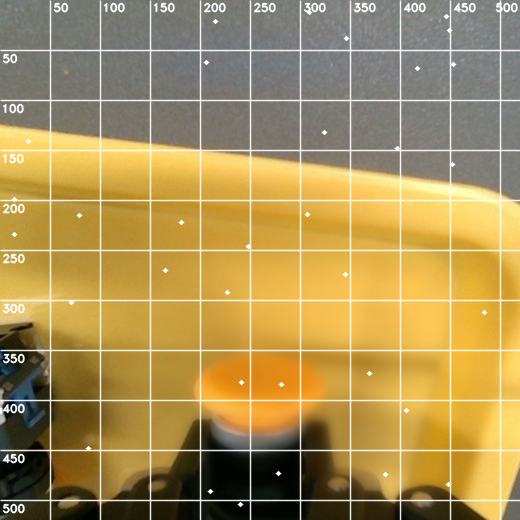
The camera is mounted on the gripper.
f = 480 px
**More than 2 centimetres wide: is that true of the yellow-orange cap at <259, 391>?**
yes

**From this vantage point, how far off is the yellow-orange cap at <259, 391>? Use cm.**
roughly 13.9 centimetres

